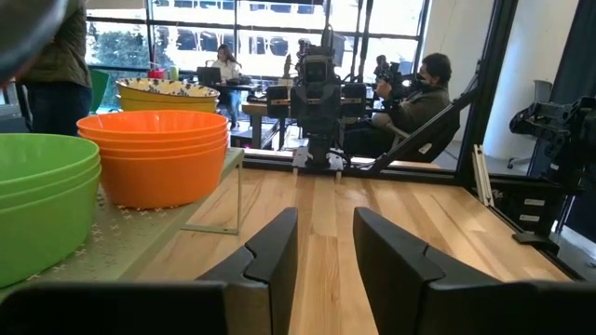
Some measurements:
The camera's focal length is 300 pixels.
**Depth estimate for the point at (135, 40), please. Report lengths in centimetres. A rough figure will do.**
424

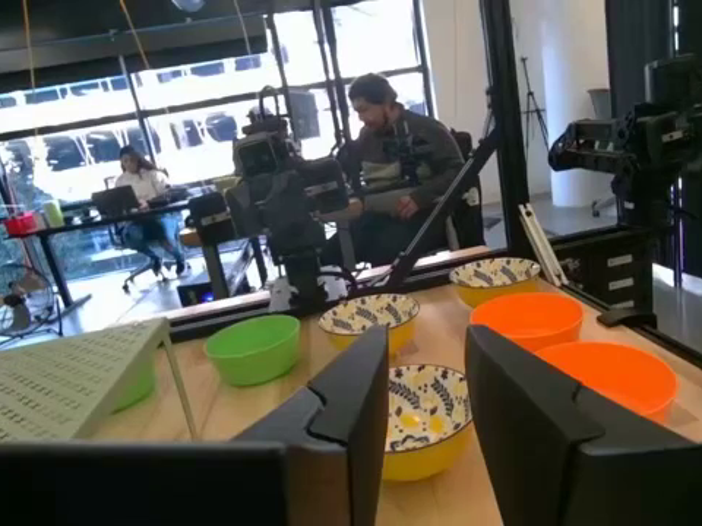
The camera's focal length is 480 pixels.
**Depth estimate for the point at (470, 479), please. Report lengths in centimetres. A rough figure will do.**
35

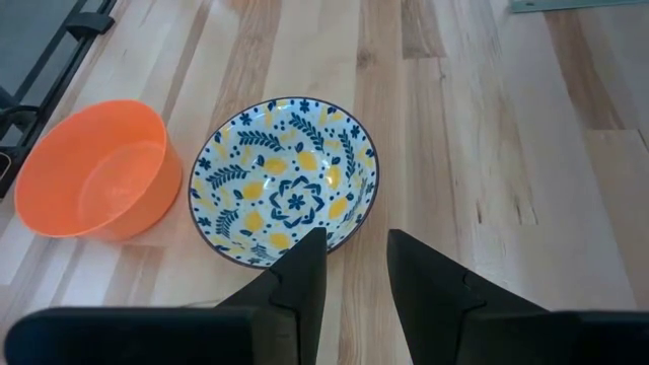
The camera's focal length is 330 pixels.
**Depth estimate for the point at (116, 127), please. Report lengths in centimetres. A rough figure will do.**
29

